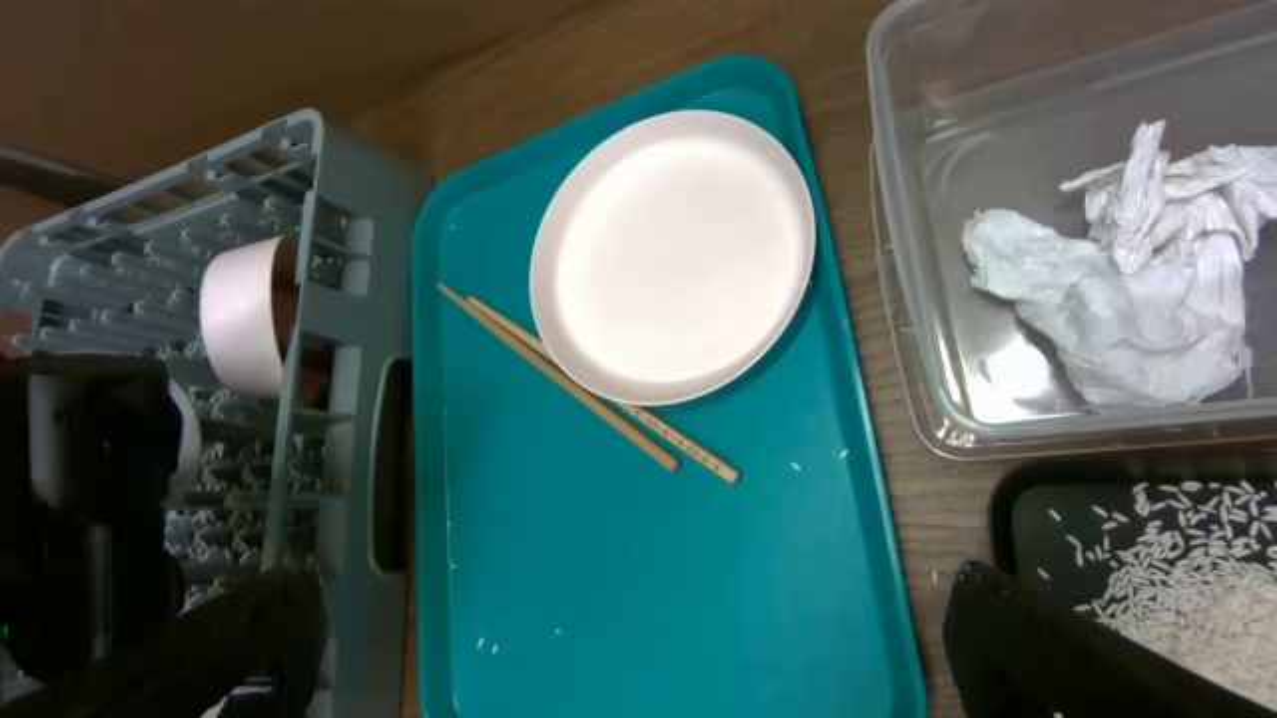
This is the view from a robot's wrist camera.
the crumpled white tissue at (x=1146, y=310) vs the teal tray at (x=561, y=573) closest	the crumpled white tissue
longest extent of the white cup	99mm
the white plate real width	185mm
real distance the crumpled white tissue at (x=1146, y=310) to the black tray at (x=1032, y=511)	100mm
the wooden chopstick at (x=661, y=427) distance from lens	385mm
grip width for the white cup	58mm
